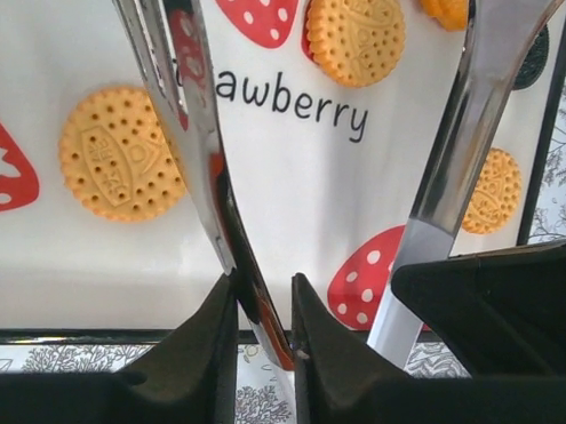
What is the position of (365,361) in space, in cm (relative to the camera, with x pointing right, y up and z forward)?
(1.4, -2.5, 8.2)

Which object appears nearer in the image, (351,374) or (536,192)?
(351,374)

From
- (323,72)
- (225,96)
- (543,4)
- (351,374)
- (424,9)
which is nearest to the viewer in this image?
(351,374)

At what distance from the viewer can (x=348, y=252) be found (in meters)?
0.242

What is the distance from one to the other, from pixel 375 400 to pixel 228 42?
0.590 feet

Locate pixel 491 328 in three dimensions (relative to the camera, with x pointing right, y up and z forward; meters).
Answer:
(0.075, -0.042, 0.177)

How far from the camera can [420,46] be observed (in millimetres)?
244

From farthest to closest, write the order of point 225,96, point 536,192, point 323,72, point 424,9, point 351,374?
point 536,192 → point 424,9 → point 323,72 → point 225,96 → point 351,374

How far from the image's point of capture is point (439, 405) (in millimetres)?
32

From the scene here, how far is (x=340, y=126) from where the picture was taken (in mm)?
229

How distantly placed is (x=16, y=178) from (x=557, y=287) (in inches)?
7.18

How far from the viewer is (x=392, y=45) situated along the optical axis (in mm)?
224

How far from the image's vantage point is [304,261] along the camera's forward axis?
23.1 cm

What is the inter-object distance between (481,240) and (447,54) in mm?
108

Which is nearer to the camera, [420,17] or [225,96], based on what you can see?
[225,96]

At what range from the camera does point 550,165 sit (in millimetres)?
320

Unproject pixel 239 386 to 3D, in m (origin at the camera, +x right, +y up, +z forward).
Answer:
(-0.020, -0.082, 0.227)

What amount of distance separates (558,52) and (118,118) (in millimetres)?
250

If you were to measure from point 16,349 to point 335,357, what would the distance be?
0.474 ft

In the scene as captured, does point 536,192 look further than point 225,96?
Yes

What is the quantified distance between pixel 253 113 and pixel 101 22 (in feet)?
0.219

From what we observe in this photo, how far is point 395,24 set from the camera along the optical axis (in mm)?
224

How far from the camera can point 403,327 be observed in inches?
8.64
